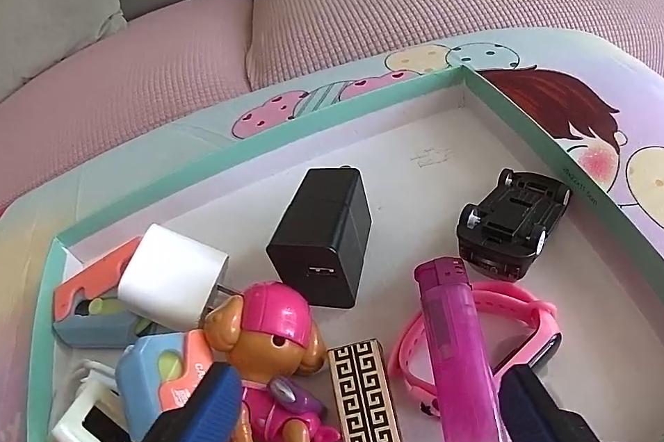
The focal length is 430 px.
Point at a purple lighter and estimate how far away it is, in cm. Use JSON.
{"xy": [472, 429], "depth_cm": 12.3}
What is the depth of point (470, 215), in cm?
16.8
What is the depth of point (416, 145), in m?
0.250
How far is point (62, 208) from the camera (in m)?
0.294
